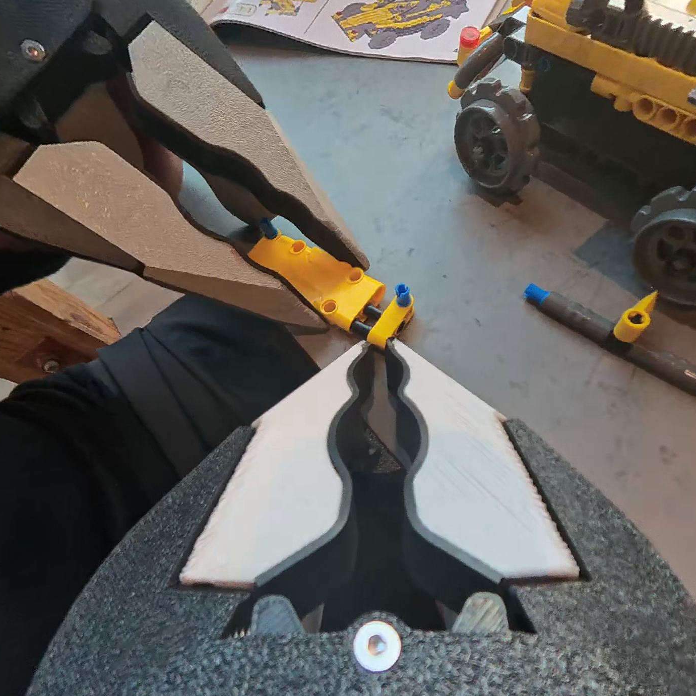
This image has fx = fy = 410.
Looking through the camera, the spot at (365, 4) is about 25.8cm away.
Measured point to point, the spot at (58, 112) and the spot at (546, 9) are 16.3cm apart.
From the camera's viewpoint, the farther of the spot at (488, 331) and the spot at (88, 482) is the spot at (88, 482).
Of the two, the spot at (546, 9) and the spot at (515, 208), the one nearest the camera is the spot at (546, 9).
